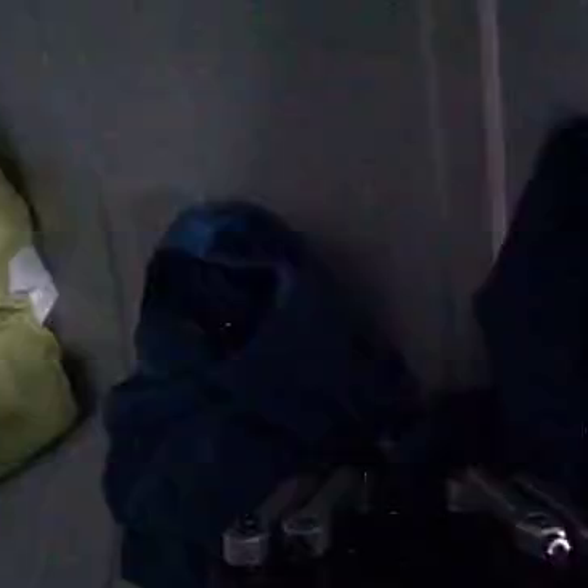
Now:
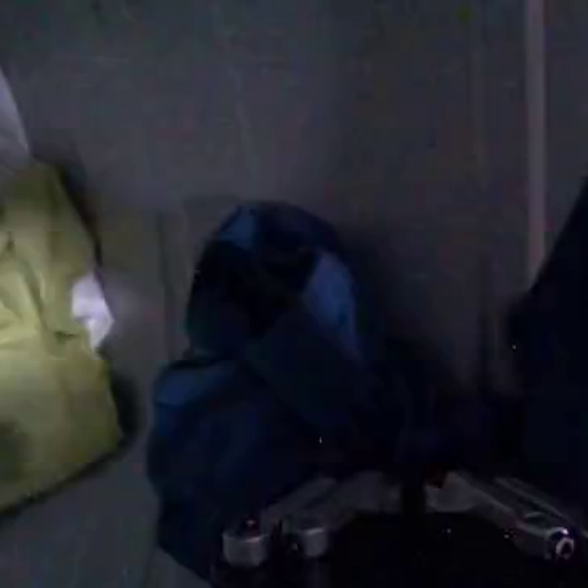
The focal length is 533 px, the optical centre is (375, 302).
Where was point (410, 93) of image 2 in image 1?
out of view
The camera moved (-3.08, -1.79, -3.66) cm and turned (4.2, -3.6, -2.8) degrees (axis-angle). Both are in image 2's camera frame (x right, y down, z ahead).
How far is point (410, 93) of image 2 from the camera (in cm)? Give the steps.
Match in image 1: out of view, so can't triangulate
Depth ≈ 19.1 cm
